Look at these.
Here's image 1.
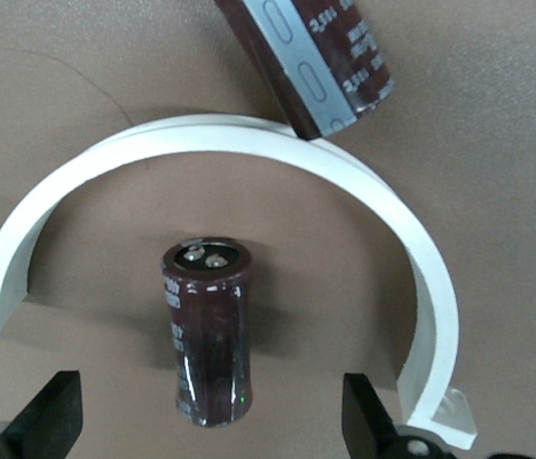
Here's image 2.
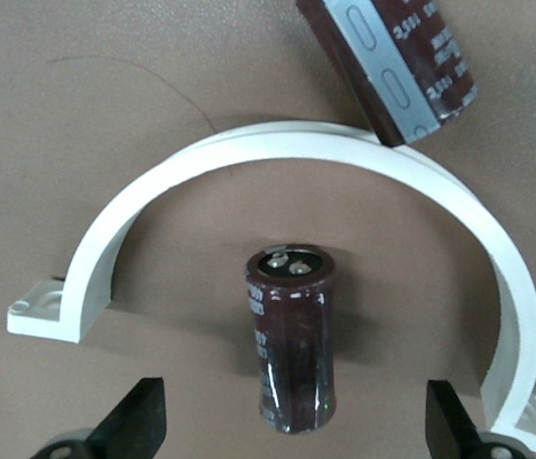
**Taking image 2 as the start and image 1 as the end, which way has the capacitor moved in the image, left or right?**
Left

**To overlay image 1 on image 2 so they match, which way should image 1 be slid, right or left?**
Right

